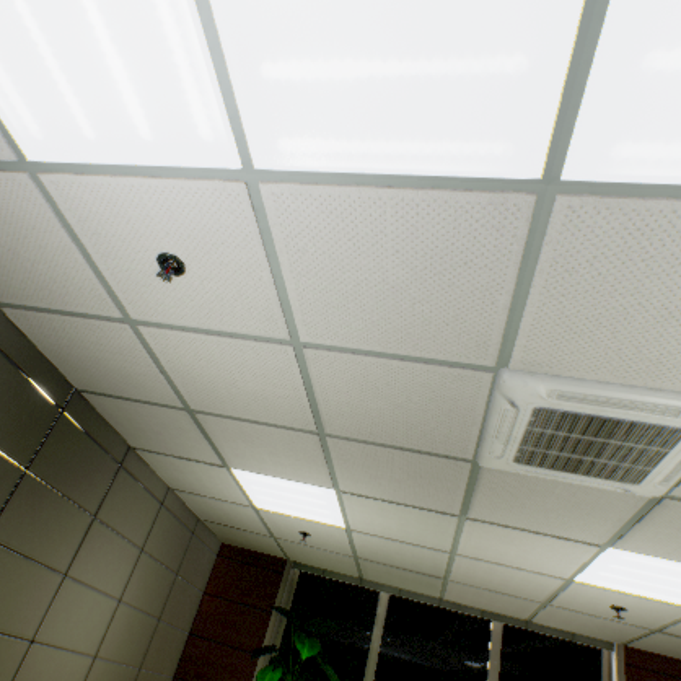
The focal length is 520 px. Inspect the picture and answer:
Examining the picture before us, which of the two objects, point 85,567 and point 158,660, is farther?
point 158,660

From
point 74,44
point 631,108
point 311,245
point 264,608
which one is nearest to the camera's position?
point 631,108

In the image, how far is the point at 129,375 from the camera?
348 cm

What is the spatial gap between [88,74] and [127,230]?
701 mm

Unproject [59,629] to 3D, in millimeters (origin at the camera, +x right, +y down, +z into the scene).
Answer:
(-2314, 2381, 3995)

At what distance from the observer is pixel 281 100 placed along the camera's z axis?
5.42 feet

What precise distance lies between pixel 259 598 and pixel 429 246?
19.9ft

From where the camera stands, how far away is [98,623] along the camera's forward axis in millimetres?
4493

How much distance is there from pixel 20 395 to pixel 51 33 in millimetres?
2550

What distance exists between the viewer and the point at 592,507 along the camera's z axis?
3.36 meters

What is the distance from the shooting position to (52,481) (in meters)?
3.77

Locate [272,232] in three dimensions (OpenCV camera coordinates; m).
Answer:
(-0.28, -0.43, 2.10)

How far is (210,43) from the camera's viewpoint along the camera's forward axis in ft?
5.17

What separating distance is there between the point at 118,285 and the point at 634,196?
7.46 ft

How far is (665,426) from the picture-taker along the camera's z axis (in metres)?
2.42

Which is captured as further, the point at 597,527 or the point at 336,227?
the point at 597,527

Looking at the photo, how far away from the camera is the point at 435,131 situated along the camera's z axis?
1624mm

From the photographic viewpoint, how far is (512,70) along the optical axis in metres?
1.45

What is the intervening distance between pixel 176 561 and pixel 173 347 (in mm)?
3889

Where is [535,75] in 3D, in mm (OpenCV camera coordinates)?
(502, -686, 1447)

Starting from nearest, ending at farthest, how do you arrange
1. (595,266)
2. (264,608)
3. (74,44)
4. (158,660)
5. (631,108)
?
1. (631,108)
2. (74,44)
3. (595,266)
4. (158,660)
5. (264,608)

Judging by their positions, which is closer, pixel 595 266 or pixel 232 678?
pixel 595 266

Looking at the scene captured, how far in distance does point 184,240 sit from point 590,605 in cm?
510
